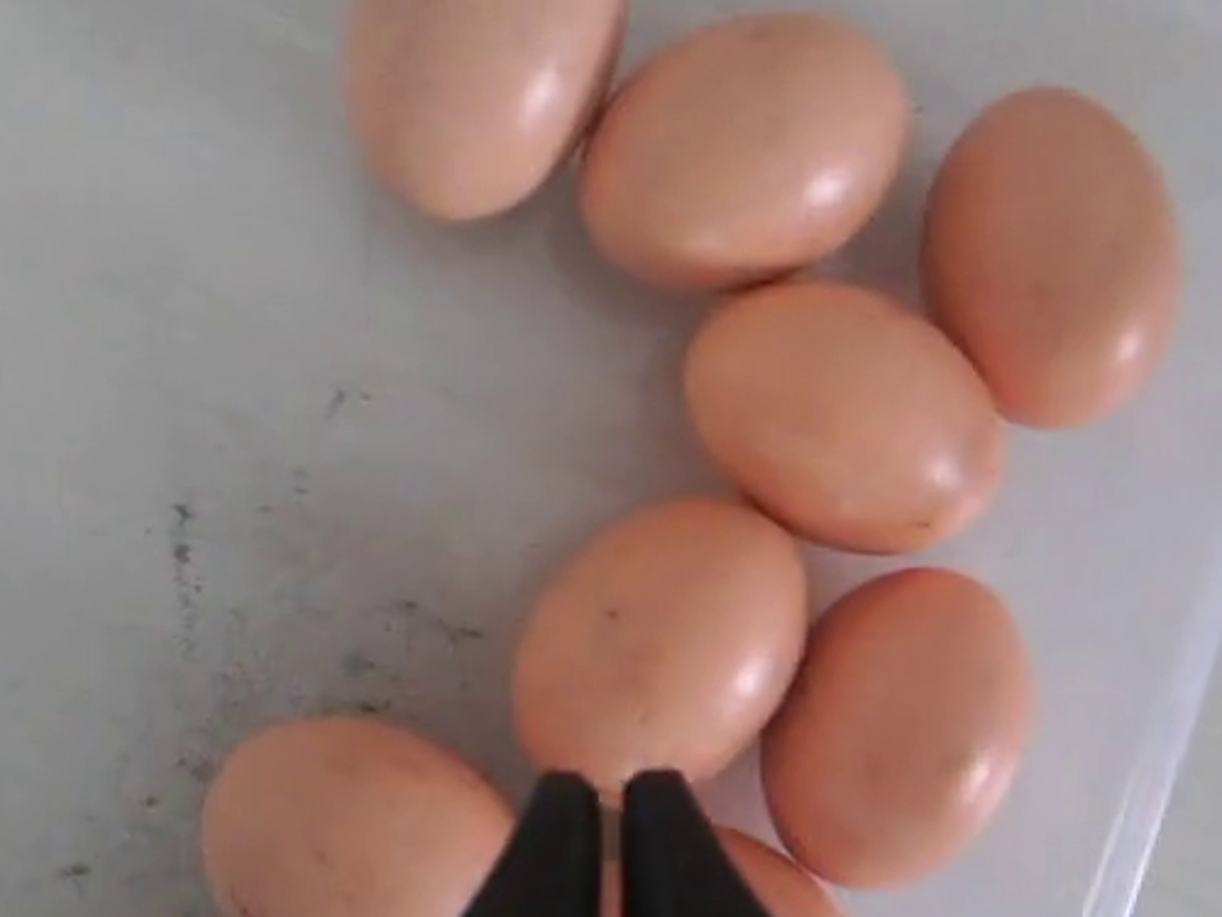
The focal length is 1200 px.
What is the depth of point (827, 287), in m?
0.21
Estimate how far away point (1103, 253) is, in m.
0.20
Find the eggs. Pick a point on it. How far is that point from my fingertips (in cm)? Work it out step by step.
Where the fingertips would meet: at (623, 855), depth ≈ 12.0 cm
Eggs: at (658, 641), depth ≈ 18.9 cm
Forward = object depth - fingertip depth = 18.9 - 12.0 = 6.9 cm
Right of the fingertips ≈ 0.5 cm
Down from the fingertips ≈ -1.5 cm
Distance = √(forward² + right² + down²) = √(6.9² + 0.5² + (-1.5)²) = 7.1 cm
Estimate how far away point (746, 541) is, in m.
0.20
